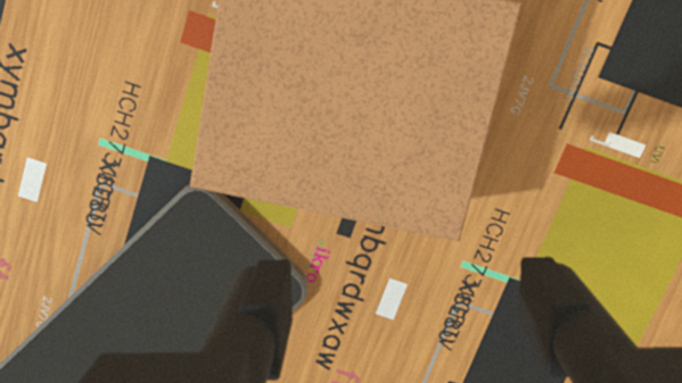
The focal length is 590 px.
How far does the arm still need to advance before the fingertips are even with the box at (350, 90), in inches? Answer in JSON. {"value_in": 2.9}
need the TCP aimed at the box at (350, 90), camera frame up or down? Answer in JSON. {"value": "up"}
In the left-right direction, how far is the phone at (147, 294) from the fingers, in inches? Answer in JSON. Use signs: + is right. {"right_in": -4.2}
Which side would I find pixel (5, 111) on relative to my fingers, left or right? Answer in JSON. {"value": "left"}
